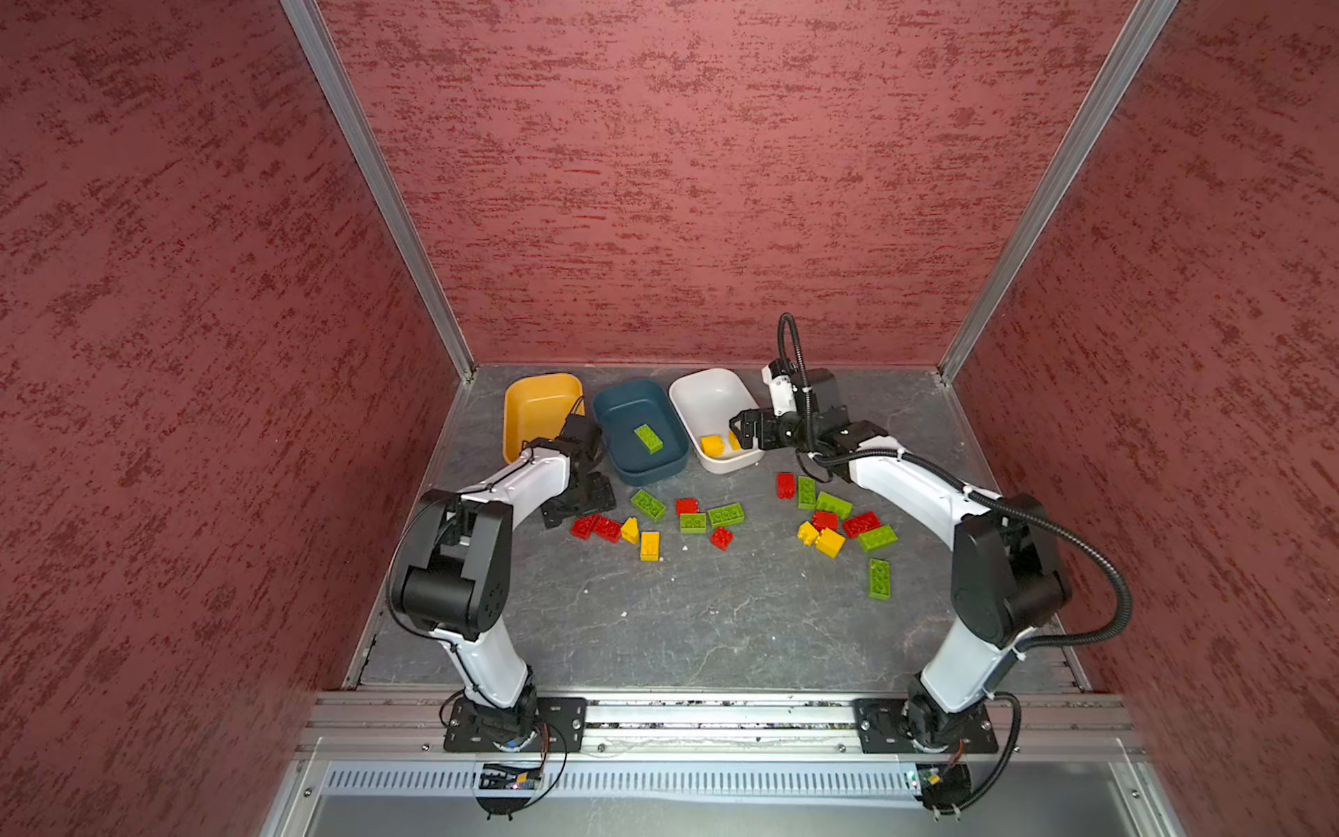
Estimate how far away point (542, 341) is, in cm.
122.7
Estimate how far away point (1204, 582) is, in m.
0.658
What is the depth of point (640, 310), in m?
1.135
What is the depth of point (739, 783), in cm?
71.5
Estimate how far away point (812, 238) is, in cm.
99.9
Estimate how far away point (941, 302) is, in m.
1.128
